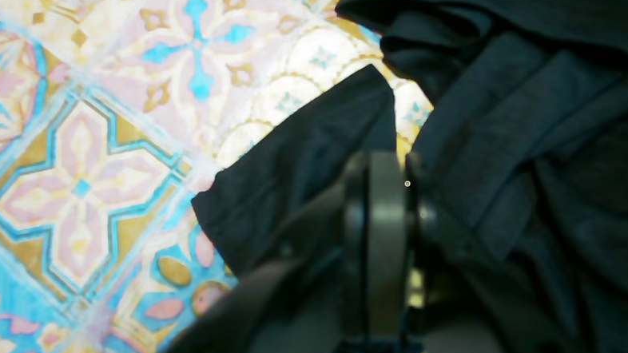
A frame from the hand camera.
**Question:** I'd like to know how much farther pixel [176, 189] is than pixel [552, 37] from where the camera is. (in cm)
**Answer:** 4.7 centimetres

**Question:** Kindly provide the distance between pixel [552, 37] and the fabric at [586, 124]. (in cm)
**Answer:** 3.8 centimetres

**Question:** As seen in the photo, which lies farther from the camera: pixel [612, 325] or pixel [622, 139]?
**Answer:** Pixel [622, 139]

**Question:** What is the distance between pixel [176, 189] and pixel [533, 133], measured point to point? (in cm)
**Answer:** 15.7 centimetres

**Question:** Check which of pixel [530, 243] and pixel [91, 315] is farther from the camera.
**Answer:** Pixel [91, 315]

**Question:** Distance of the fabric at [586, 124] from camera < 8.5 centimetres?
**Answer:** No

